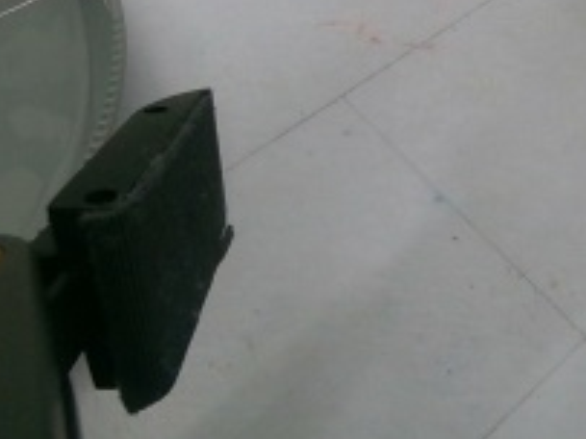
From where this photo was taken, how far away is point (373, 336)?
Answer: 14.8 centimetres
From where this photo was taken, how far away is point (388, 428)?
Answer: 13.8 centimetres
From where this photo was taken, how far away is point (440, 394)?
Answer: 14.0 centimetres
From where this photo was taken, how far away is point (163, 85)?
Answer: 18.9 centimetres
From where this photo was taken, how far away is point (183, 281)?
Answer: 9.8 centimetres
From where this photo was taken, how far away is point (460, 345)?
Answer: 14.4 centimetres
